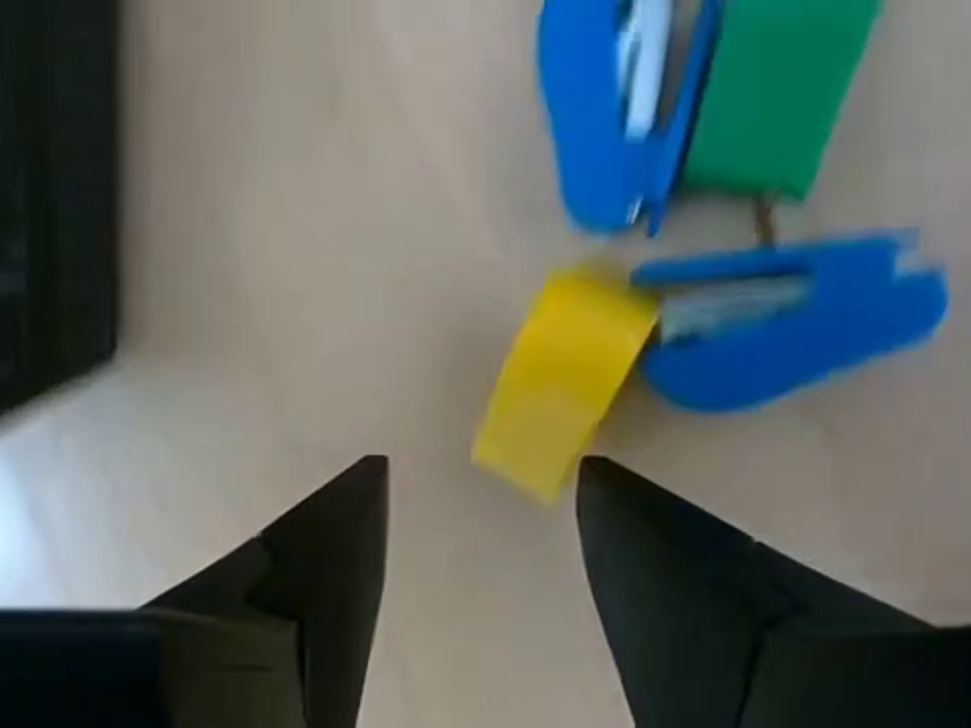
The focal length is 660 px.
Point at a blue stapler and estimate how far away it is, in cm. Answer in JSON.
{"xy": [781, 314], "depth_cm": 9.7}
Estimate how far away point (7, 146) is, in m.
0.118
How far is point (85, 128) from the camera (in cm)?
13.8
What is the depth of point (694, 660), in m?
0.069
